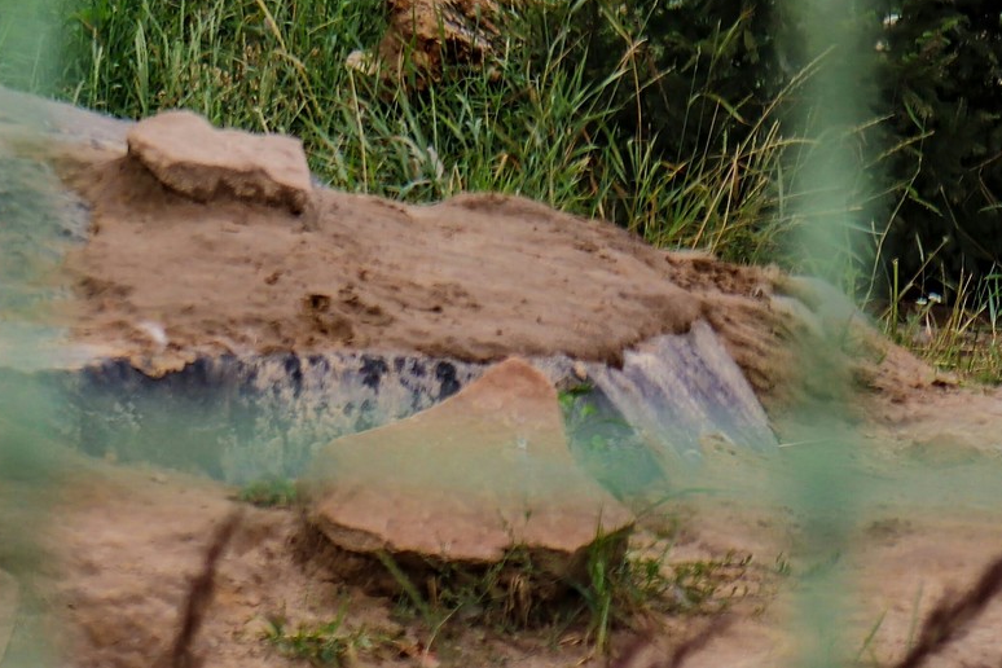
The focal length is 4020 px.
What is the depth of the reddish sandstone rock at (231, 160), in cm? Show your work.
Endpoints: (126, 138), (312, 186)
Real size ≈ 40.6 cm
Apparent size = √((312 − 126)² + (186 − 138)²) = 192 px
Depth = focal length × real size / apparent size = 4020 × 40.6 / 192 = 850.1 cm
